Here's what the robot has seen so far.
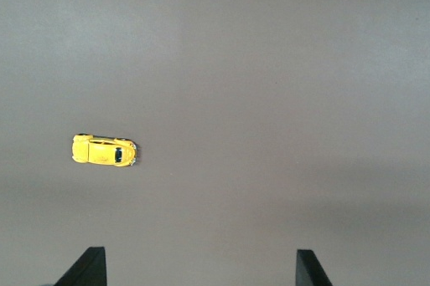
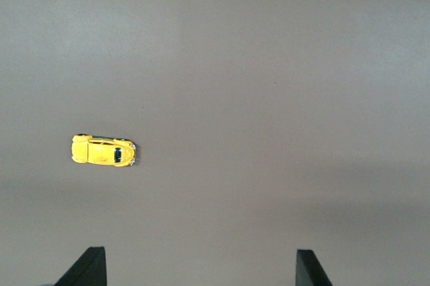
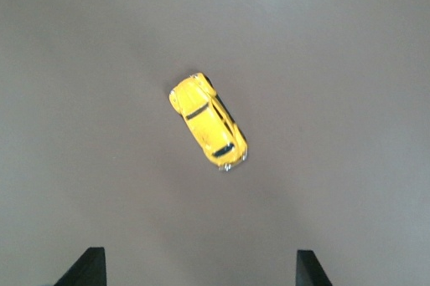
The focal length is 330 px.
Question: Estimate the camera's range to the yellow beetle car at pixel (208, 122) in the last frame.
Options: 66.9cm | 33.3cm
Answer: 33.3cm

